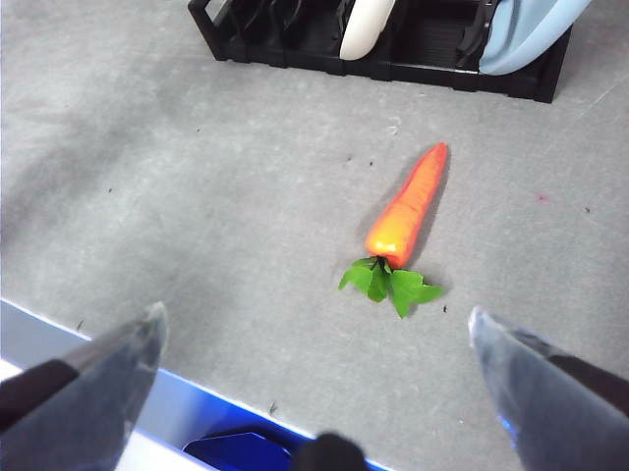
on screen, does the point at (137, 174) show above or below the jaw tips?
Above
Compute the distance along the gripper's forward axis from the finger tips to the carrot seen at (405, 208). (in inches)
9.7in
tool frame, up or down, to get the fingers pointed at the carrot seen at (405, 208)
Down
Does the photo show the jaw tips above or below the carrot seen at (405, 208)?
Below
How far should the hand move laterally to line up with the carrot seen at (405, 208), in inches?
Right: 2.8in
